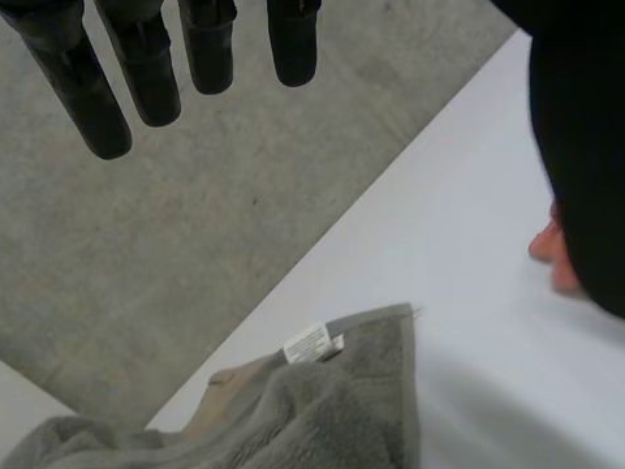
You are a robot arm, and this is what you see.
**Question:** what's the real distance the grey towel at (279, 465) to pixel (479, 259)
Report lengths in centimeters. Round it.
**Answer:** 21

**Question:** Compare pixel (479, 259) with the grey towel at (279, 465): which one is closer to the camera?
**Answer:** grey towel at (279, 465)

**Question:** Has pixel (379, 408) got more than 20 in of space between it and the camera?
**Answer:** no

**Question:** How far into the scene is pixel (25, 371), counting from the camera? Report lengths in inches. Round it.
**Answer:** 25

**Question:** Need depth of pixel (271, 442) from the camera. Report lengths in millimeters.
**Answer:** 267

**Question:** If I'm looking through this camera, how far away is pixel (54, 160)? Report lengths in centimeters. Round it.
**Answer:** 61

